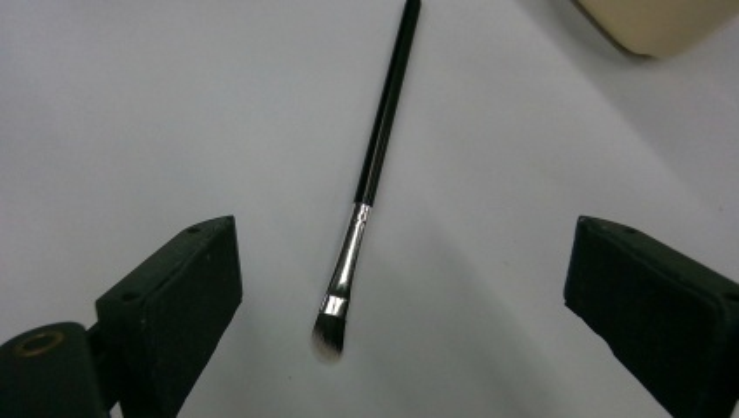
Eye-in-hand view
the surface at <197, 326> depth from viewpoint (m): 0.08
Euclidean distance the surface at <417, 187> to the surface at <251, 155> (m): 0.06
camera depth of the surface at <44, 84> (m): 0.15
